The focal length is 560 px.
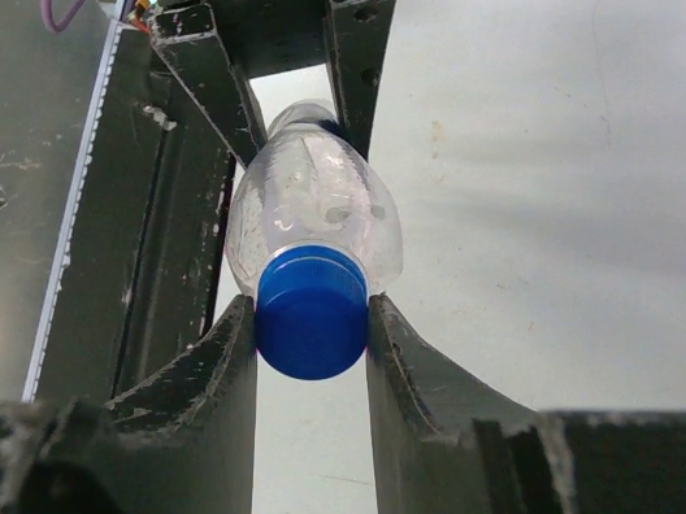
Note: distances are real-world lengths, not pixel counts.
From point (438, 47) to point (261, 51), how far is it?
0.316 metres

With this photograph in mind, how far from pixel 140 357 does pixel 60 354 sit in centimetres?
6.2

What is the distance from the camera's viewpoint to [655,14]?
50.6 cm

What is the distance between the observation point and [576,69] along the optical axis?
49.0 centimetres

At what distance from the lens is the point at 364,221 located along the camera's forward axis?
17.7 centimetres

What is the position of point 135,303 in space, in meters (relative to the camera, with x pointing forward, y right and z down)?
(0.428, -0.161, 0.036)

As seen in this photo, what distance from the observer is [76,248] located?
43.7 centimetres

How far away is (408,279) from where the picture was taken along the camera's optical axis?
441 mm

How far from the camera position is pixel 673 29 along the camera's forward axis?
0.502 metres

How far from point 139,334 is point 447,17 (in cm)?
38.1

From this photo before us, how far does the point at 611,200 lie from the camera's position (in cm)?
46.0

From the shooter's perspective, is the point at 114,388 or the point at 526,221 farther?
the point at 526,221

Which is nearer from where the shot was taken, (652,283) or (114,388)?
(114,388)

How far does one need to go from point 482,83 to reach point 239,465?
0.441m

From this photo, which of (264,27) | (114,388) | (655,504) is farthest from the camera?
(114,388)

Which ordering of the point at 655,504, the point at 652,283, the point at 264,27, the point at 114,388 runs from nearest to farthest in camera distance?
the point at 655,504 → the point at 264,27 → the point at 114,388 → the point at 652,283

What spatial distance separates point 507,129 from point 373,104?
0.291 meters

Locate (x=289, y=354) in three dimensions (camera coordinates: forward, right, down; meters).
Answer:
(0.139, -0.014, 0.024)

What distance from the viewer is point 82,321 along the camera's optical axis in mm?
423

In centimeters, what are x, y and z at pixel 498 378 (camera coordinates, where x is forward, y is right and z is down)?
(42.4, 11.5, 9.0)

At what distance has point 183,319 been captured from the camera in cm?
42.7

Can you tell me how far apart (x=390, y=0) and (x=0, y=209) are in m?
0.405
